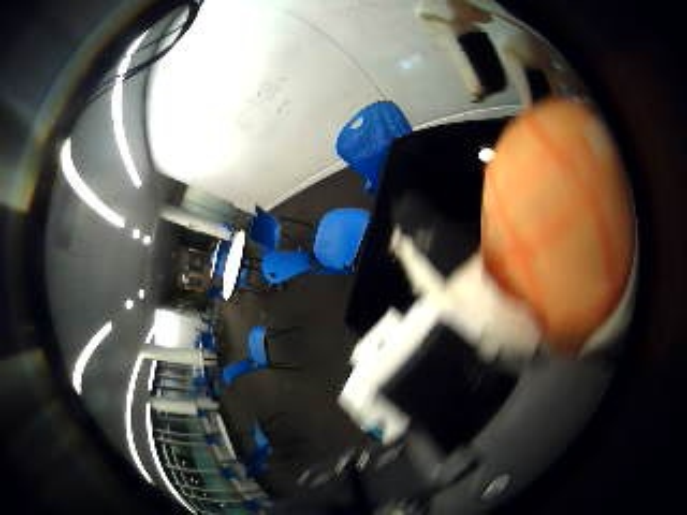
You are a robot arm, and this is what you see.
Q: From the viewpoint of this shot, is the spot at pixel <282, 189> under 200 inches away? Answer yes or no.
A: yes
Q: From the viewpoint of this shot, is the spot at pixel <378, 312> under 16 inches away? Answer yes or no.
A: yes
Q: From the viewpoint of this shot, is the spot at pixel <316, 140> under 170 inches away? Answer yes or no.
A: yes
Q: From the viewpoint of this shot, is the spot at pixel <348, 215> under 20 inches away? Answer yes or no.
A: no
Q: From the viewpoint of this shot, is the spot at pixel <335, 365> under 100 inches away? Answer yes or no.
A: yes
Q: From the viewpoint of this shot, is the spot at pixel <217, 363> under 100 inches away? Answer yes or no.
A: no
